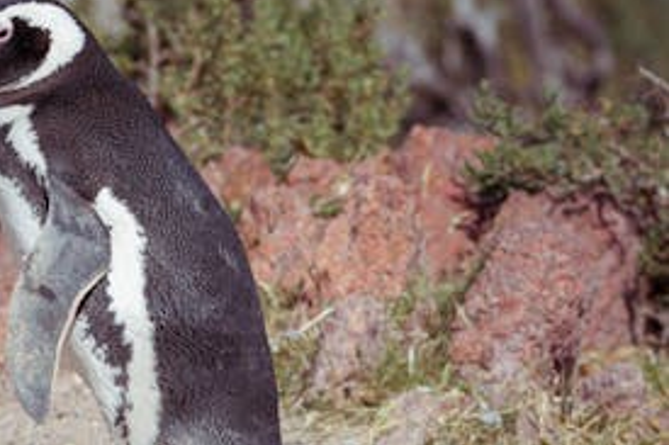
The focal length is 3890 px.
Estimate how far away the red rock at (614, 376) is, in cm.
937.5
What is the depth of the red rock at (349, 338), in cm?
963.3
